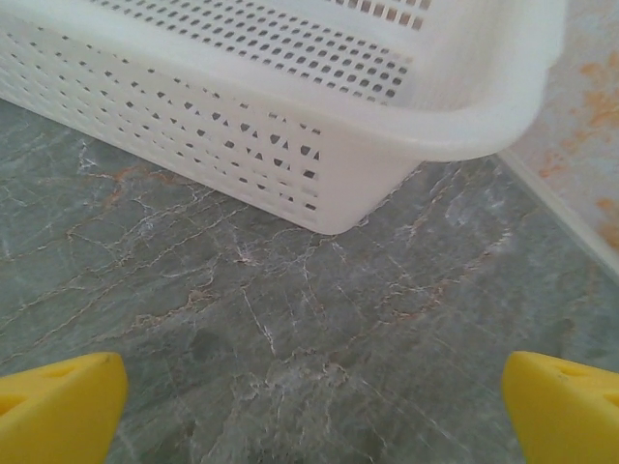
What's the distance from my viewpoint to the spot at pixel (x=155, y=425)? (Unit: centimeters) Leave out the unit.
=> 13.7
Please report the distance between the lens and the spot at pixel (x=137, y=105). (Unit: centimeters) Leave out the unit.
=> 14.4
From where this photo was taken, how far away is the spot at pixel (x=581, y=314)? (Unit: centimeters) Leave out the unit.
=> 18.2
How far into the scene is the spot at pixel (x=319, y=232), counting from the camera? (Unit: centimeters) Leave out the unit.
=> 18.7
